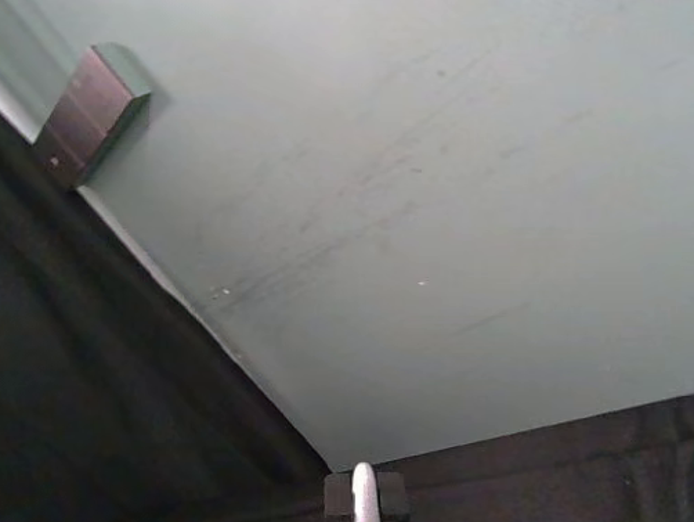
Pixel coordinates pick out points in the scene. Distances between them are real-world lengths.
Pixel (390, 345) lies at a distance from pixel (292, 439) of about 30.4 centimetres.
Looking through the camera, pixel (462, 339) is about 77.3 centimetres away.
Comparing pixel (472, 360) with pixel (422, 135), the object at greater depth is pixel (472, 360).
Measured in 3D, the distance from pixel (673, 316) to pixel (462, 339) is 25.9 centimetres.
